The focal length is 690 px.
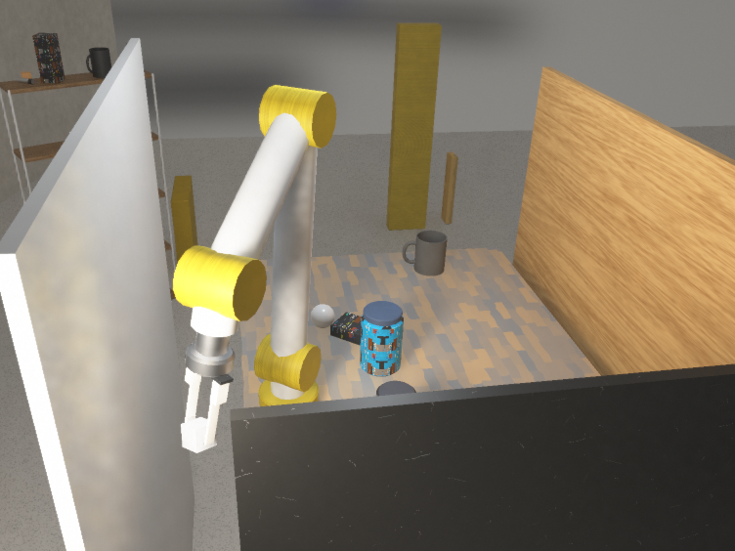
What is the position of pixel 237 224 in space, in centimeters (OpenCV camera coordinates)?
(-19.1, -7.5, 100.2)

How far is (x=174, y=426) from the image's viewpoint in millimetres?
1839

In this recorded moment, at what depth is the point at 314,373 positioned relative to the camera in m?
1.340

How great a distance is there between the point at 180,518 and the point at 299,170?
1.149 m

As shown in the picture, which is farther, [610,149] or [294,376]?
[610,149]

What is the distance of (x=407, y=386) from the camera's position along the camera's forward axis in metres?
1.262

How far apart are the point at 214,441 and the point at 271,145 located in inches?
18.77

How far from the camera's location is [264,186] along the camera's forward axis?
3.412ft

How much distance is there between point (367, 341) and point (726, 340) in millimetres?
668

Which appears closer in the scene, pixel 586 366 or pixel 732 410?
pixel 732 410

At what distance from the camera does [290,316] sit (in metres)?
1.259

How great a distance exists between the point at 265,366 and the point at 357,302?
0.481 m

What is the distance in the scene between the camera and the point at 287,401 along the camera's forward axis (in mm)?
1330

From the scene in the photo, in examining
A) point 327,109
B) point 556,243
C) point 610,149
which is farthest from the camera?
point 556,243

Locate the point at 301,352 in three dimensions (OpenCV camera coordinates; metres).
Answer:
(-0.124, 0.144, 1.290)

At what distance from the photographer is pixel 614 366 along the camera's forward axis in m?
1.558

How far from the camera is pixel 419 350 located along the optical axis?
156.1cm
